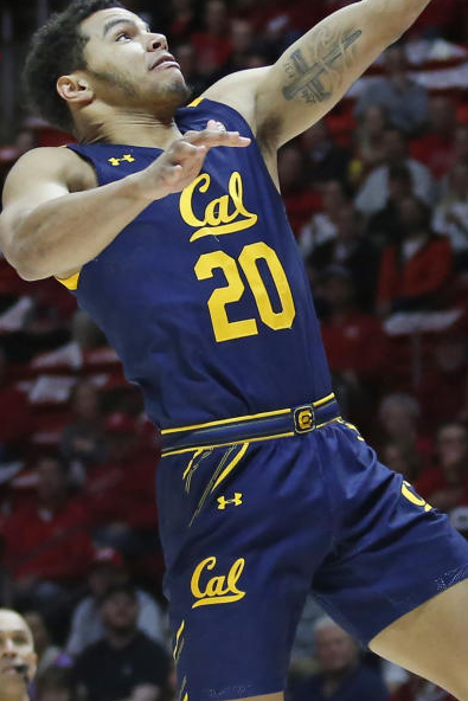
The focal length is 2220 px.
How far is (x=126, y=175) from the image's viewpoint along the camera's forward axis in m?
4.94

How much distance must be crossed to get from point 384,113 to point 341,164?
46 cm

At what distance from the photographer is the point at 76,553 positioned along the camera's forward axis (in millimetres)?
12291

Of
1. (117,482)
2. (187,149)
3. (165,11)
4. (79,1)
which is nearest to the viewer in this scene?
(187,149)

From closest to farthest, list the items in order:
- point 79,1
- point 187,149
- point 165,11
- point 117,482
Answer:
point 187,149 < point 79,1 < point 117,482 < point 165,11

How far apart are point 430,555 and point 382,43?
119 cm

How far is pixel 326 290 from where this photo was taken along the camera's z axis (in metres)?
12.9

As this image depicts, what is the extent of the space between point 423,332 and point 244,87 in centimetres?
753

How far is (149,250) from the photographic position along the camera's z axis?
497 centimetres

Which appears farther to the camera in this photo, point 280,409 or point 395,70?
point 395,70

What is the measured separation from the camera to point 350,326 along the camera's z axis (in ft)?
41.8

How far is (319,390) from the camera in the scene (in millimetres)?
5029

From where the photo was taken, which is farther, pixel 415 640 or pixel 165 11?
pixel 165 11

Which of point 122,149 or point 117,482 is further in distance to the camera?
point 117,482

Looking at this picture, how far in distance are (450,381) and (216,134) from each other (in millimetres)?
8243

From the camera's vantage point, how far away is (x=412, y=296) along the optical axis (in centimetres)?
1287

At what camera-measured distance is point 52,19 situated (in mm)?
5393

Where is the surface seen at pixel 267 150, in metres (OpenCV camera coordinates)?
(0.08, -0.47, 5.26)

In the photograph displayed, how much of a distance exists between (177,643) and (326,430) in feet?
1.91

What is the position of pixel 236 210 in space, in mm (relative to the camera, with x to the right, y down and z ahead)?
(5, -319, 5034)

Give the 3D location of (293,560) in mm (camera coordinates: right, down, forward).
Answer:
(129, 457, 4823)

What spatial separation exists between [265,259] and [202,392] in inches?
13.3

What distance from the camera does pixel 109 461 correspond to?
12750mm
